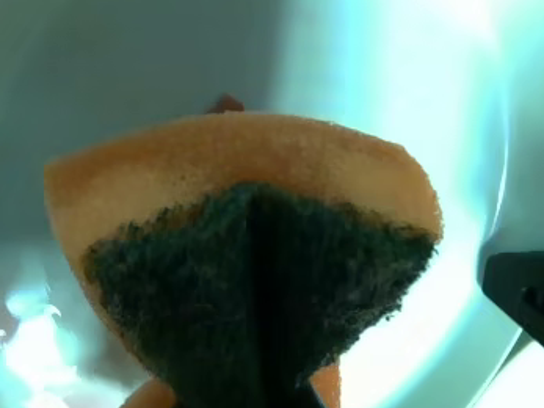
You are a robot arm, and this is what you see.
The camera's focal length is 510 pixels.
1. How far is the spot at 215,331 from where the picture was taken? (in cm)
6.2
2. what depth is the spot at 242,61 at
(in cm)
14.0
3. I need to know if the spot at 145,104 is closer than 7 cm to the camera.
No.
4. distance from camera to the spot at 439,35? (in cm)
15.7
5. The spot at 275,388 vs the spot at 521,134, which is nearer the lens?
spot at 275,388
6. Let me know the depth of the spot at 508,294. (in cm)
17.4
